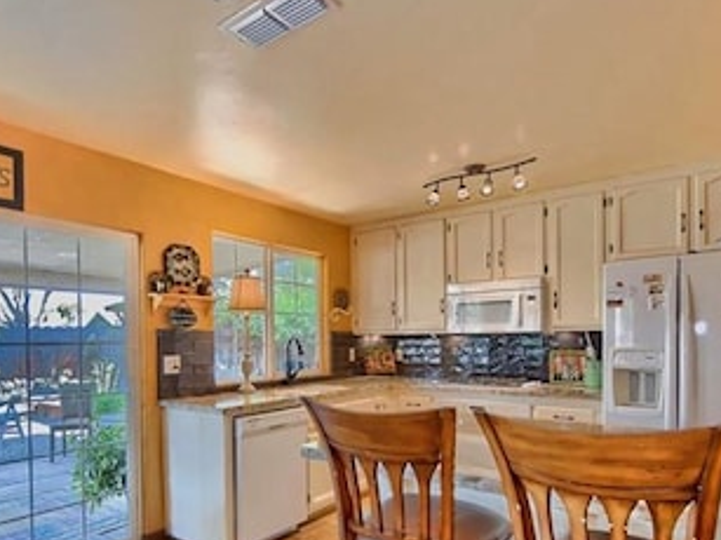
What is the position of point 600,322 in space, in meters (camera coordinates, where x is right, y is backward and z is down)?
(1.61, -3.66, 0.41)

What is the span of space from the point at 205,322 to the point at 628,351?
8.83ft

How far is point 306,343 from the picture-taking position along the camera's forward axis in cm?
440

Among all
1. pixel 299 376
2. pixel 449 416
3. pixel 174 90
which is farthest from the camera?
pixel 299 376

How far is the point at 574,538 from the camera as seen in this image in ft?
3.23

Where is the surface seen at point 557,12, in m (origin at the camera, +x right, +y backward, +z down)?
(0.63, -1.91, -0.81)

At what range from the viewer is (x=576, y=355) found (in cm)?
406

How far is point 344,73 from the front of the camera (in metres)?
2.25

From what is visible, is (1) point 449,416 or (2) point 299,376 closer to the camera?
(1) point 449,416

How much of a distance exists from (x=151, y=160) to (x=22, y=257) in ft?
3.05

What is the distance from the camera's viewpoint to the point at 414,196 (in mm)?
4020

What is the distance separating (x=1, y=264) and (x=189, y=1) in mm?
1736

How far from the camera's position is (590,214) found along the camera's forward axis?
3.79m

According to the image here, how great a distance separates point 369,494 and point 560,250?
301 cm

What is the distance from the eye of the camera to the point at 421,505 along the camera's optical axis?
1217mm

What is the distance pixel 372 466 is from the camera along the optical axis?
4.16 ft

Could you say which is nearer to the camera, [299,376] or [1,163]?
[1,163]

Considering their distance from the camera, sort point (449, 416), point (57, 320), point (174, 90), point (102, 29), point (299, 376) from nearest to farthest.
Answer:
1. point (449, 416)
2. point (102, 29)
3. point (174, 90)
4. point (57, 320)
5. point (299, 376)

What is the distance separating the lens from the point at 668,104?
2.64 m

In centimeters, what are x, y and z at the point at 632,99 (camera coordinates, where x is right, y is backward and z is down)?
(121, -258, -73)

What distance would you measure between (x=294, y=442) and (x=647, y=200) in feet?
9.12

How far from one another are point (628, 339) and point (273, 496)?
7.76 feet
